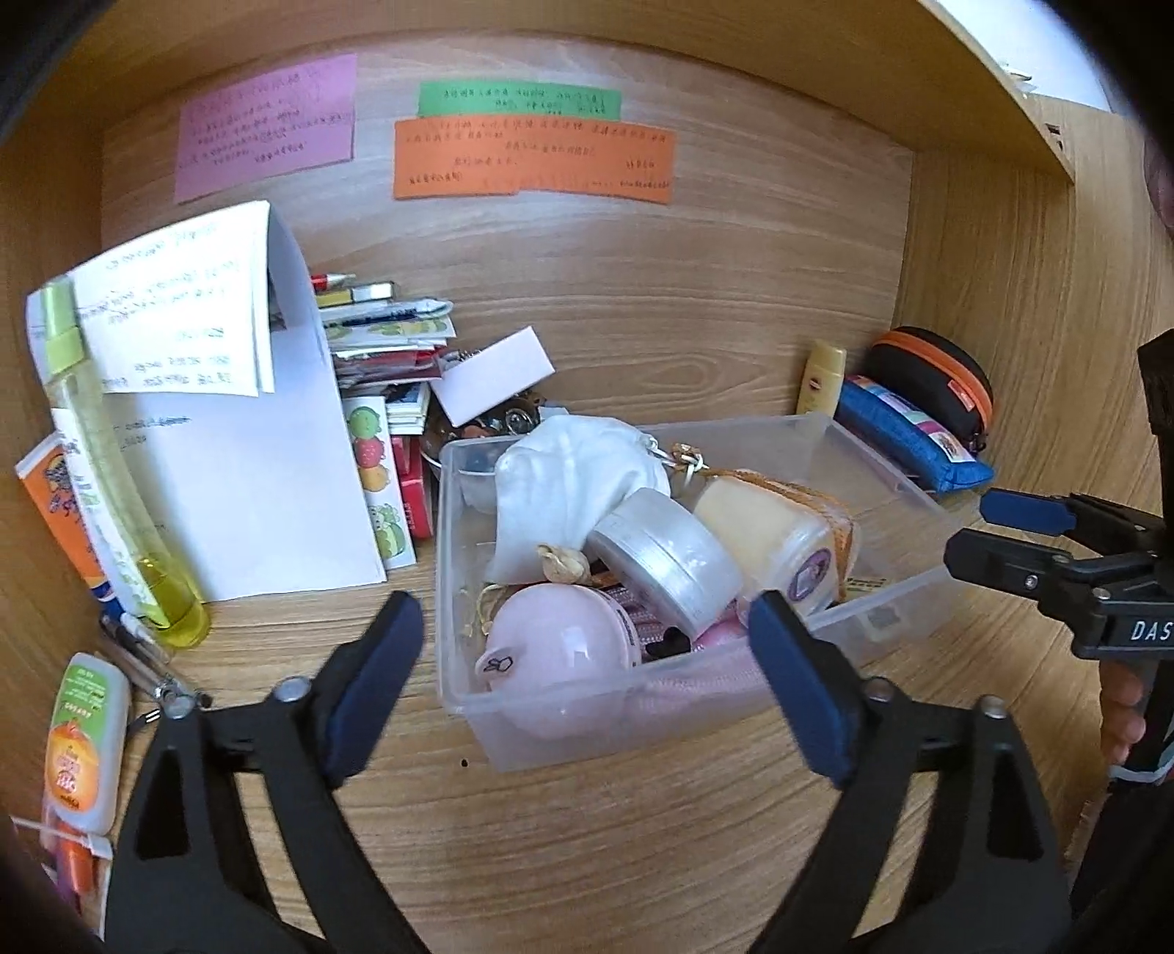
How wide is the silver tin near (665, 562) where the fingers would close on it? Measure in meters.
0.037 meters
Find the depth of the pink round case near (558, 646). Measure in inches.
5.9 inches
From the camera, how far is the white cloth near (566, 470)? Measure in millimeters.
189 millimeters
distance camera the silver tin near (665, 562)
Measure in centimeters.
15.9 centimeters
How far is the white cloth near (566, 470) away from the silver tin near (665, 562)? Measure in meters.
0.058 meters
